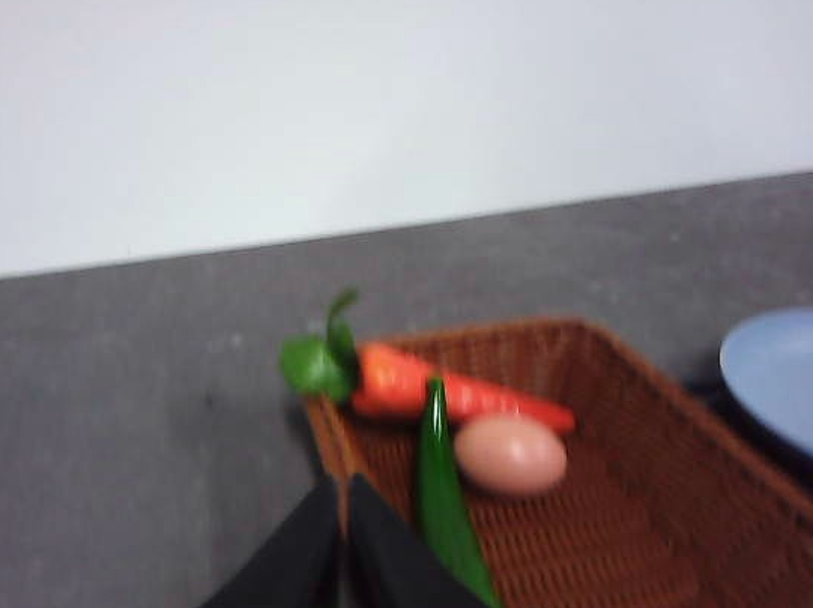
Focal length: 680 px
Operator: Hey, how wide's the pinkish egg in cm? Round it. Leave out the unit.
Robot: 6
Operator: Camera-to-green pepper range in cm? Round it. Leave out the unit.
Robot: 34
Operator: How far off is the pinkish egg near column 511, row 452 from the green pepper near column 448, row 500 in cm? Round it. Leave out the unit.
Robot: 4
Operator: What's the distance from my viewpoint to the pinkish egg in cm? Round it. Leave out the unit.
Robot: 35
